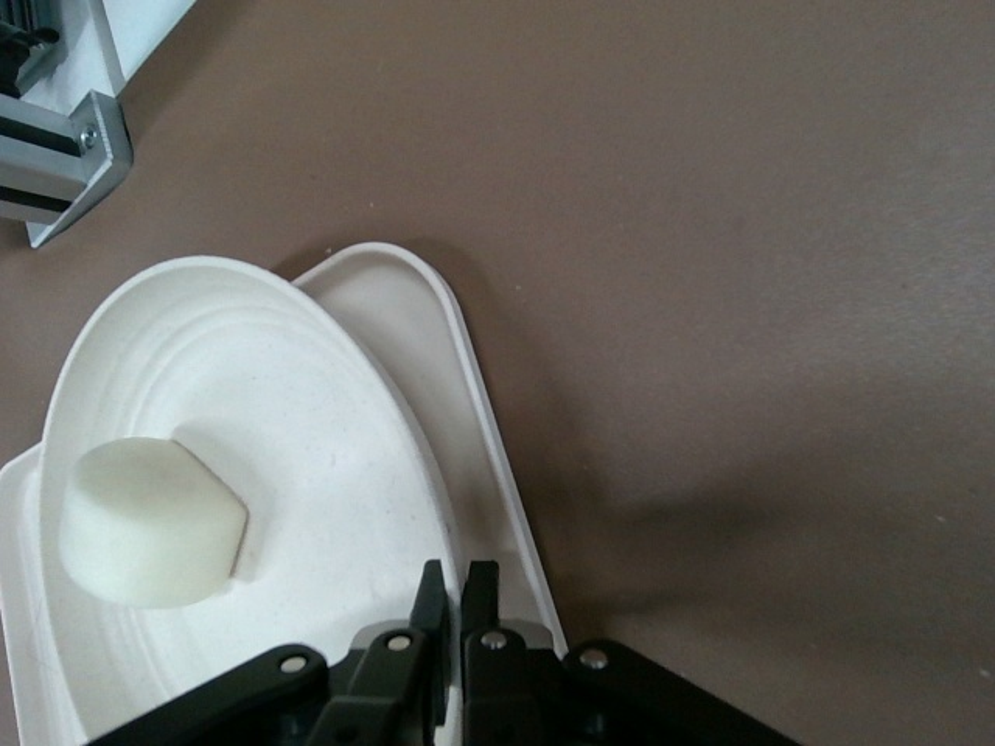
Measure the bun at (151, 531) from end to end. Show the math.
Real size ~ 5.5 cm
Edge pixels: (138, 608), (167, 440)
Size in the image = sqrt((167 - 138)**2 + (608 - 440)**2) = 170 px
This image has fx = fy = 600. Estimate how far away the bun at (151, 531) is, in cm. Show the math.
Depth = focal length * real size / size in the image = 600 * 5.5 / 170 = 19.4 cm
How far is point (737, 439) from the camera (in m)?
0.148
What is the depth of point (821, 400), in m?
0.139
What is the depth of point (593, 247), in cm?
16.5
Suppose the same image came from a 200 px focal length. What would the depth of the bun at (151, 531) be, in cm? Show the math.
Depth = focal length * real size / size in the image = 200 * 5.5 / 170 = 6.5 cm
